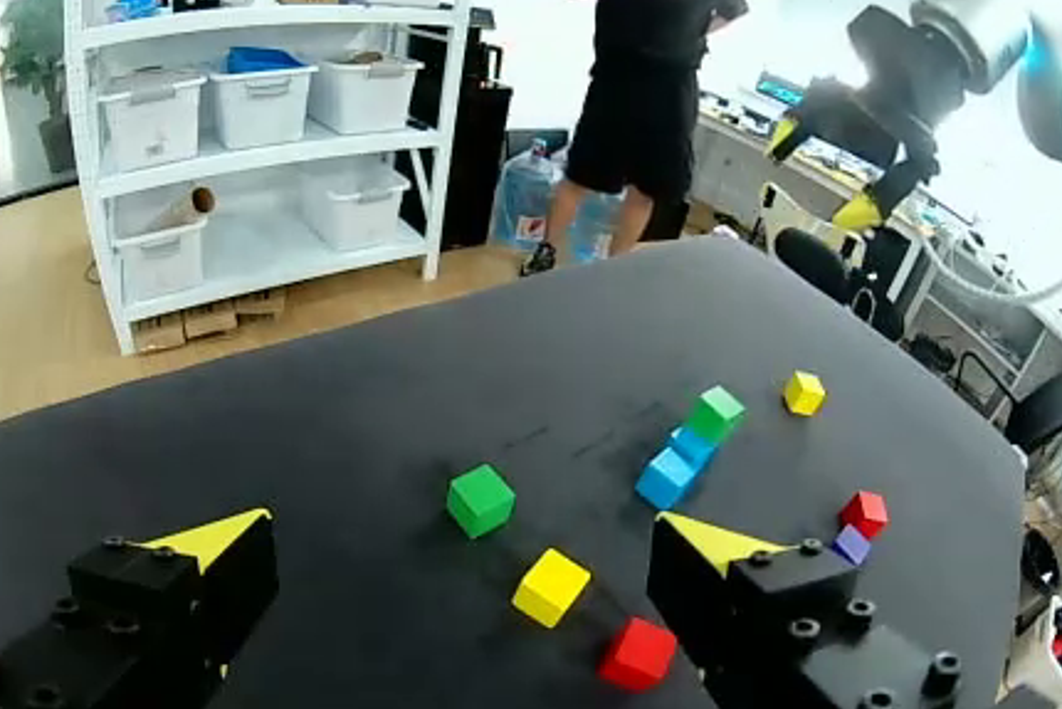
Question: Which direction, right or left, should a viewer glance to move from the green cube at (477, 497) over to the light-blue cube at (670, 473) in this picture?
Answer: Right

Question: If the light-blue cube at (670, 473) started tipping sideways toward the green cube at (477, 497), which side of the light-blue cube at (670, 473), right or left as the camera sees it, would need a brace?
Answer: Left

